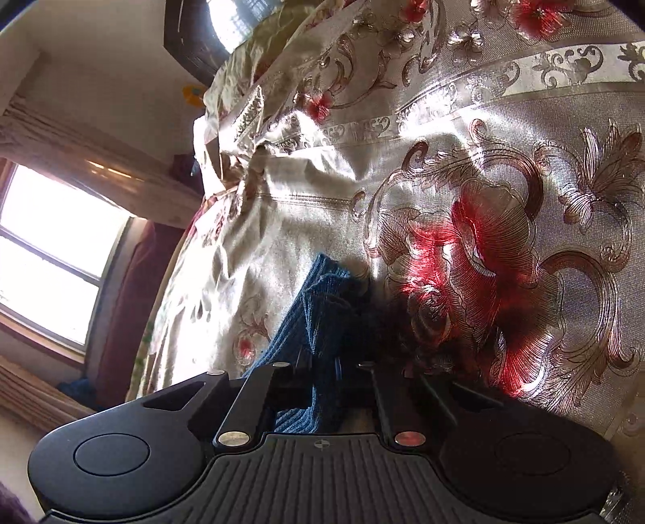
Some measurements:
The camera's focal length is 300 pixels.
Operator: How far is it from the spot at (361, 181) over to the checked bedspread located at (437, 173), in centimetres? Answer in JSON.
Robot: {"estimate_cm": null}
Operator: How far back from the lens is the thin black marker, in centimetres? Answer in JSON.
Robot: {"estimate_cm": null}
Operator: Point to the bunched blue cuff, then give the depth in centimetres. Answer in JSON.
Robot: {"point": [322, 315], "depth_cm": 10.7}
